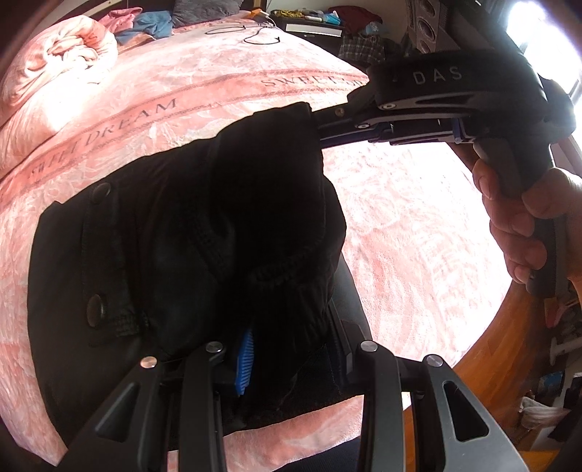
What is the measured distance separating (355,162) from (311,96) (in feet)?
0.628

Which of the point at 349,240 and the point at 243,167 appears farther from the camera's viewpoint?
the point at 349,240

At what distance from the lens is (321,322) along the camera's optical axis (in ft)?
0.333

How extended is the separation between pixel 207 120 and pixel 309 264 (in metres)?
0.305

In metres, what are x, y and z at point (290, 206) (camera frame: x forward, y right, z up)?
(0.107, 0.000, 0.020)

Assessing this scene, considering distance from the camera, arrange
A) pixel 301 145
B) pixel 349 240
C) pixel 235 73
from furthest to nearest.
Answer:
pixel 235 73
pixel 349 240
pixel 301 145

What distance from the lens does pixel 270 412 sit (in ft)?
0.372

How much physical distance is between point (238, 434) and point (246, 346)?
124mm

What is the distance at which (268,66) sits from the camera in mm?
410

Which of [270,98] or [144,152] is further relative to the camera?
[270,98]

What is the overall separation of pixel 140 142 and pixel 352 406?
0.428 m

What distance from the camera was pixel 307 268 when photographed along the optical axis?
107 mm

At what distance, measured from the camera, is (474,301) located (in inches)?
8.45

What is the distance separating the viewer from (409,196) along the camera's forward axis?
27.4 cm

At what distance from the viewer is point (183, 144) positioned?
26.4 centimetres

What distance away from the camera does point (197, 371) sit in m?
0.061

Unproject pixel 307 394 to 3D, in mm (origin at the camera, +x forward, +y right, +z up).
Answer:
(123, 12, -97)

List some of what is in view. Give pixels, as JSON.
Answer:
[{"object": "black cable", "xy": [261, 44]}]
